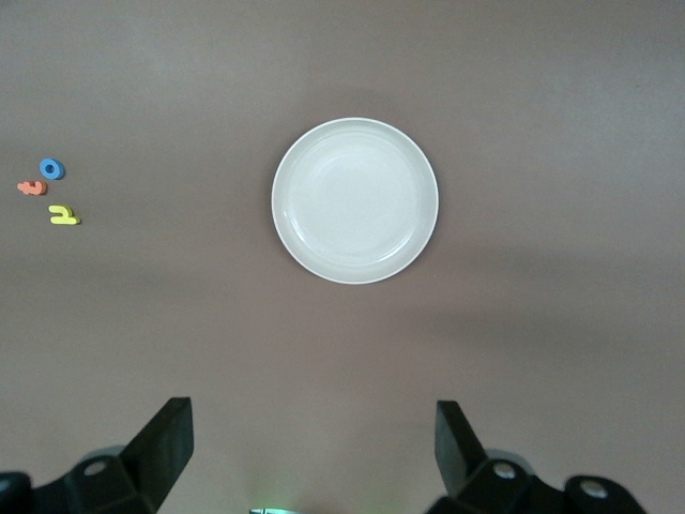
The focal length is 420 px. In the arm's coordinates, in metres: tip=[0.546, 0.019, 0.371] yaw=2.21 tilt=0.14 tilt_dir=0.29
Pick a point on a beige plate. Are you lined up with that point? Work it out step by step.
Beige plate: pixel (353, 199)
Going straight down, the gripper lands at: (347, 234)
Gap right in the picture ≈ 0.008 m
Gap up in the picture ≈ 0.044 m
Picture right, in the arm's axes = (cos(yaw), sin(yaw)) = (cos(2.21), sin(2.21)) = (-0.597, 0.803)
Picture up, in the arm's axes = (-sin(yaw), cos(yaw)) = (-0.803, -0.597)
Move = gap right × picture right + gap up × picture up = 0.008 × (-0.597, 0.803) + 0.044 × (-0.803, -0.597) = (-0.040, -0.020) m
Goal = tip + move = (0.546, 0.019) + (-0.040, -0.020) = (0.506, -0.001) m
Length of the move = √((-0.040)² + (-0.020)²) = 0.045 m
Lined up (within 0.02 m)? 0.045 ≥ 0.02, so no
